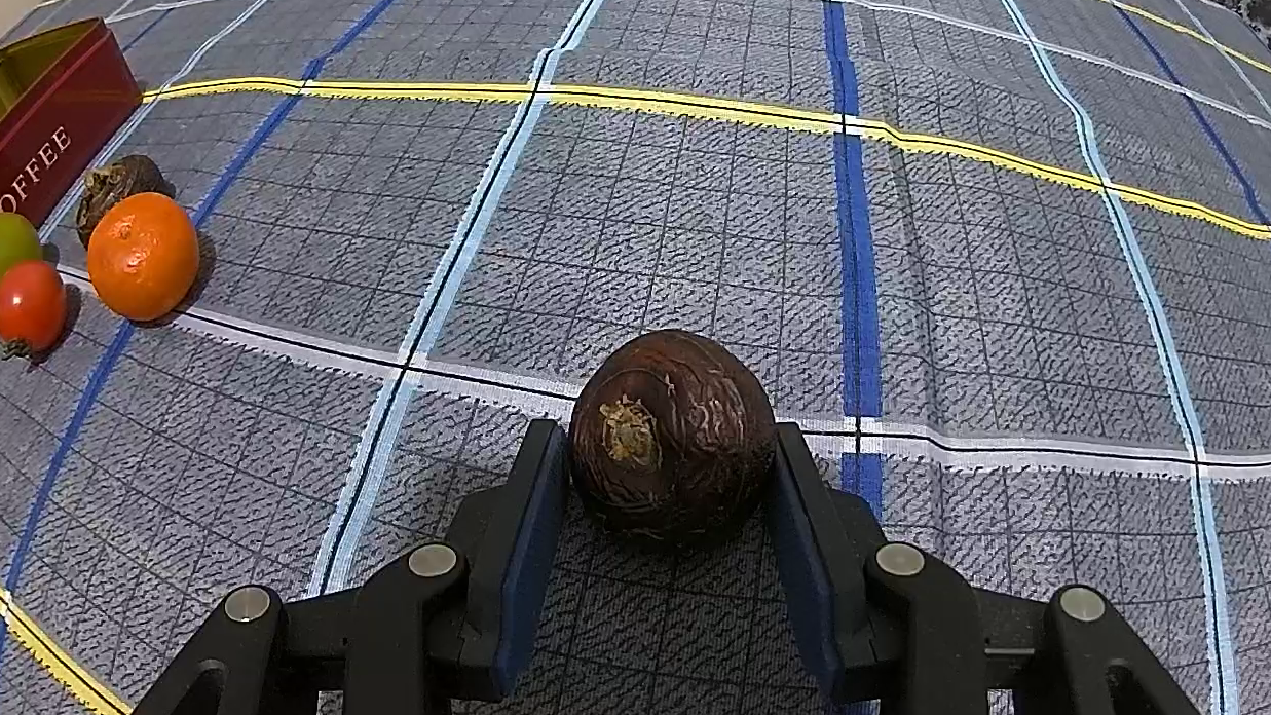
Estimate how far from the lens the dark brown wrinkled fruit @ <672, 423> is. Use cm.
approx. 10.1 cm
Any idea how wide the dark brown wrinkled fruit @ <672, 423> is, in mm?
approx. 36 mm
